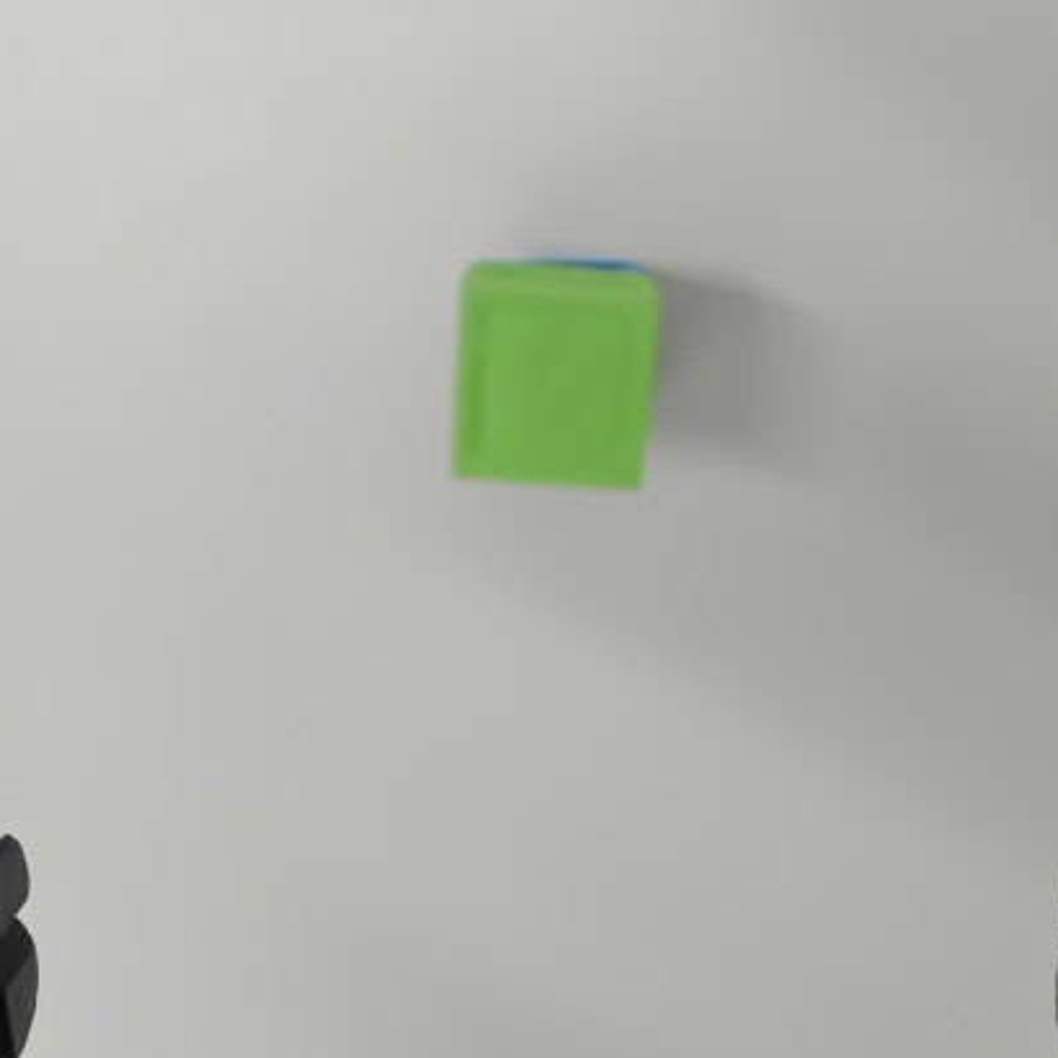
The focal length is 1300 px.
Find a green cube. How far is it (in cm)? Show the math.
Pixel: (558, 344)
Edges: (460, 367), (651, 379)
Size in pixels = √((651 - 460)² + (379 - 367)²) = 191 px
Real size ≈ 5.2 cm
Distance from the camera = focal length × real size / size in pixels = 1300 × 5.2 / 191 = 35.4 cm
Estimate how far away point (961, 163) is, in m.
0.443
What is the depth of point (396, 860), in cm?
51.2
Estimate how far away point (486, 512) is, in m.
0.475
